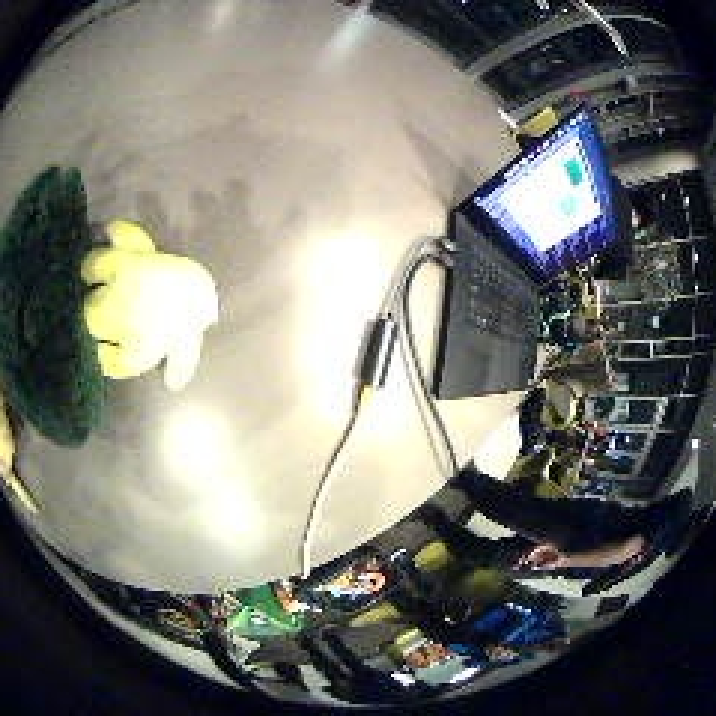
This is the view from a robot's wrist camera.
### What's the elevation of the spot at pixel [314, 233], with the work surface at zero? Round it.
0 cm

